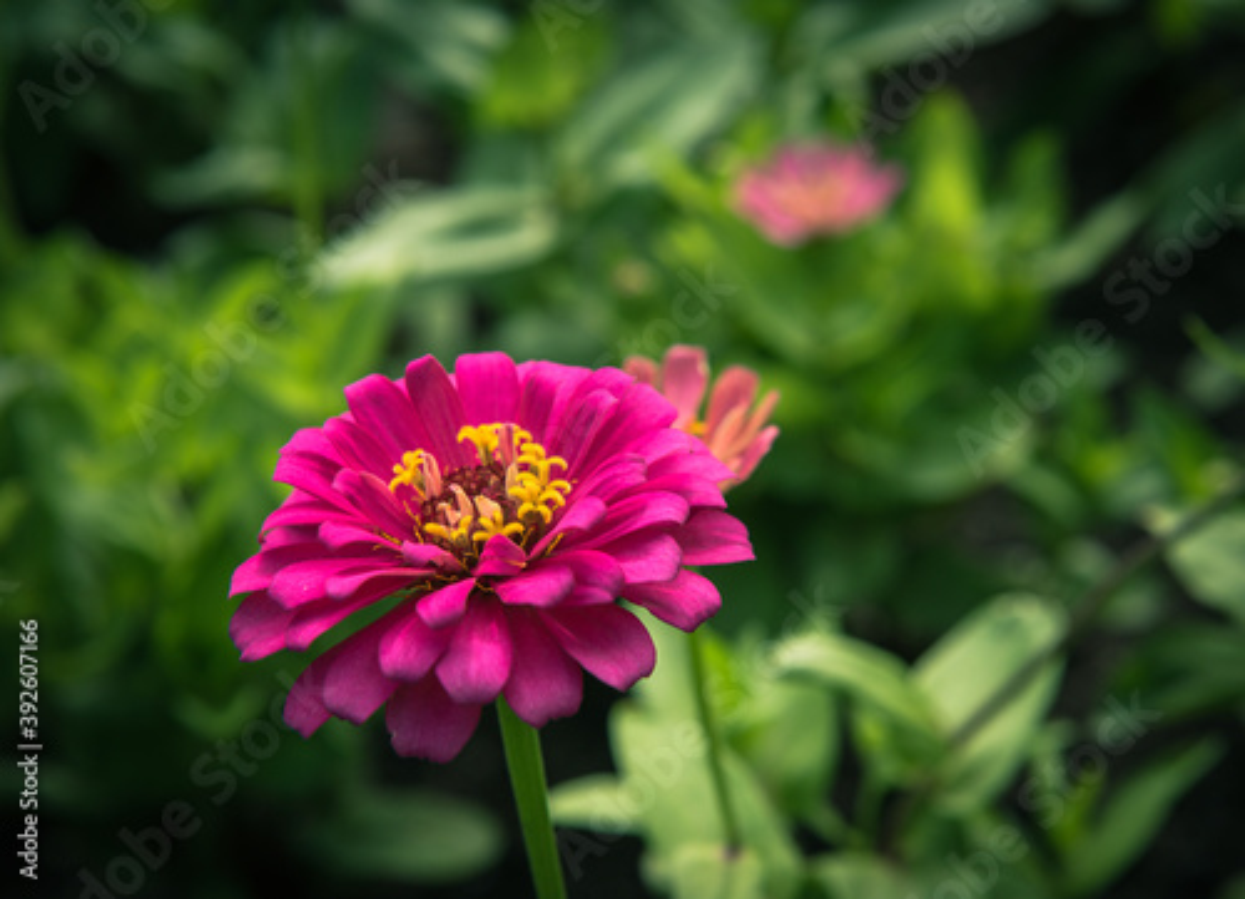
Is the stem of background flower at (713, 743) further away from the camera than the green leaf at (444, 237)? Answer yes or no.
no

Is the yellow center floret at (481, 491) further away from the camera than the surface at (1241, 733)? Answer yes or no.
no

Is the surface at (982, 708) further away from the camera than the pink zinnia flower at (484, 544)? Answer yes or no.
yes

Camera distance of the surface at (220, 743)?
49.0 centimeters

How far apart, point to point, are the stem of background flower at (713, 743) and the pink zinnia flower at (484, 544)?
5.7 centimeters

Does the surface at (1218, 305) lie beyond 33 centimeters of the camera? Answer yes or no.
yes

